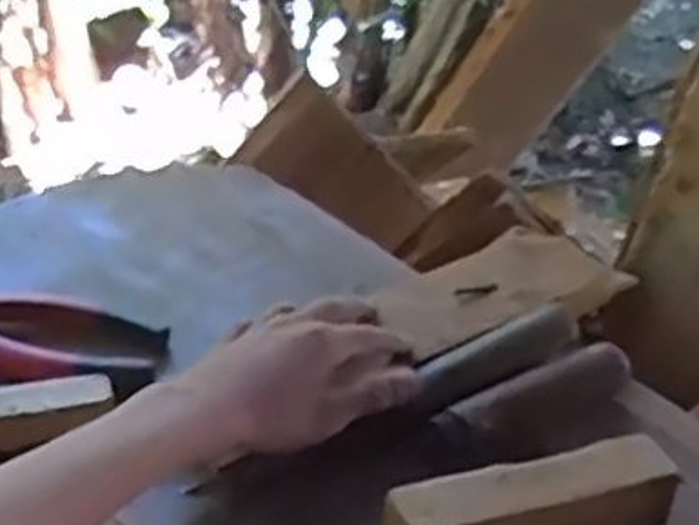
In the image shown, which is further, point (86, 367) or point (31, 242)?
point (31, 242)

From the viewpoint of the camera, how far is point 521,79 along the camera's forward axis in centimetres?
102.9

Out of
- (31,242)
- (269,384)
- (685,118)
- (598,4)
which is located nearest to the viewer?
(269,384)

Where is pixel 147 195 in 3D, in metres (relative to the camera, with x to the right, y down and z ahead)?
(-0.135, -0.045, 0.717)

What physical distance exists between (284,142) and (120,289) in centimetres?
20.7

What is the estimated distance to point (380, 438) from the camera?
54.2cm

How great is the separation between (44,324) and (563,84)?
25.31 inches

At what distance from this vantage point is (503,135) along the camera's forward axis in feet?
3.554

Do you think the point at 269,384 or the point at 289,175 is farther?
the point at 289,175

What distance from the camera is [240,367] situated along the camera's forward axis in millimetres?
487

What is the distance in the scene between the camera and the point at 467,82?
96.0cm

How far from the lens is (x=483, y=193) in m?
0.864

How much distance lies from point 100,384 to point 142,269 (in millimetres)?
142

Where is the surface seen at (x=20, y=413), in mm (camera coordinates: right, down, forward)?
(-158, 72, 510)

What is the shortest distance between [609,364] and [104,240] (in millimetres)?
322

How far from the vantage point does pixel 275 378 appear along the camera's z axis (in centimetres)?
49.1

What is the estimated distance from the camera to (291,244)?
0.696 meters

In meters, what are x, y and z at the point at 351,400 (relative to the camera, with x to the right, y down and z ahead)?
(0.001, 0.066, 0.512)

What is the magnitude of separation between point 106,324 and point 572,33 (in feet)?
1.944

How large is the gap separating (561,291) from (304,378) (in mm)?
210

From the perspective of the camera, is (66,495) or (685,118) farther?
(685,118)

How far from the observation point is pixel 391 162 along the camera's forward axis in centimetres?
76.9

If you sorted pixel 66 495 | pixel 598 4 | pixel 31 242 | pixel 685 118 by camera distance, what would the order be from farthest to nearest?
1. pixel 598 4
2. pixel 685 118
3. pixel 31 242
4. pixel 66 495
